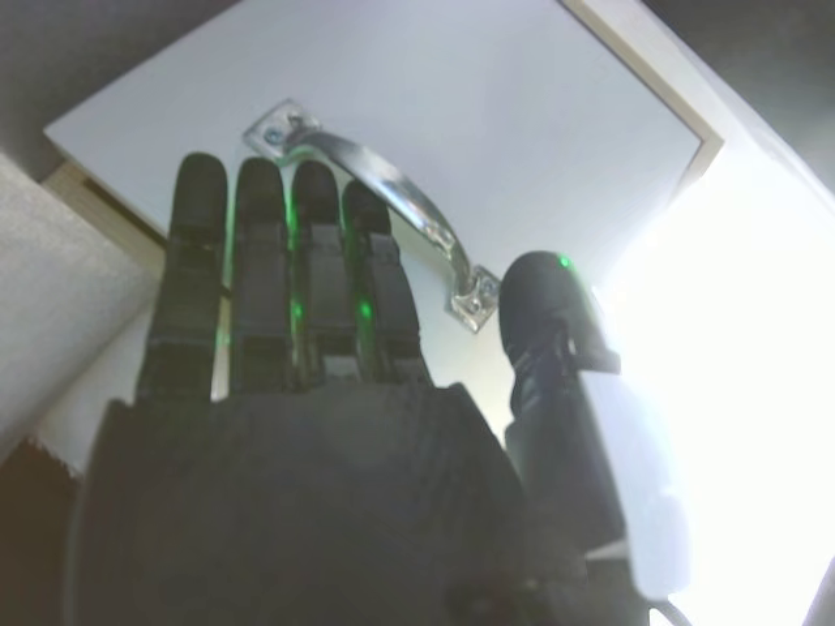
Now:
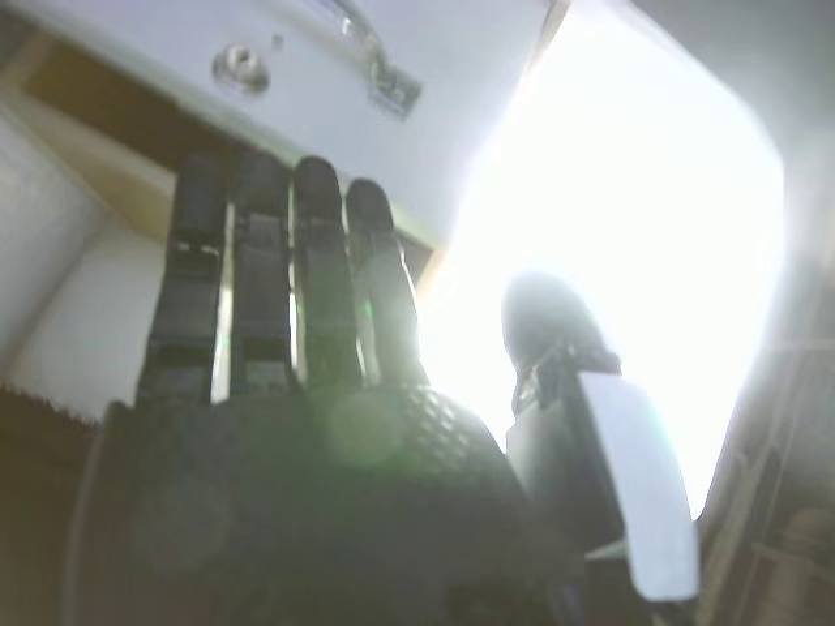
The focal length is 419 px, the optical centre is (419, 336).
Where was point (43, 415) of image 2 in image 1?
[56, 476]
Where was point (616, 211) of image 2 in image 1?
[713, 351]
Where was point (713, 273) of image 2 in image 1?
[814, 437]
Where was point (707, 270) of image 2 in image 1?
[808, 433]
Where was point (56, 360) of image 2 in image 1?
[81, 422]
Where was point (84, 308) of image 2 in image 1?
[120, 373]
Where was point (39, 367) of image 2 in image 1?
[63, 424]
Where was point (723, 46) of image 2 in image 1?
out of view
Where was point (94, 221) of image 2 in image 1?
[148, 286]
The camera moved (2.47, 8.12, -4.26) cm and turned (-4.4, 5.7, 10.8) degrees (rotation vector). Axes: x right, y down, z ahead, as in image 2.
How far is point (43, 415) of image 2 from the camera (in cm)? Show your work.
Match in image 1: (56, 476)
Lens distortion: too large to triangulate
Depth by eye ≈ 35.8 cm
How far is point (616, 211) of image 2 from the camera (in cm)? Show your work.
Match in image 1: (713, 351)
Lens distortion: too large to triangulate
Depth by eye ≈ 51.2 cm
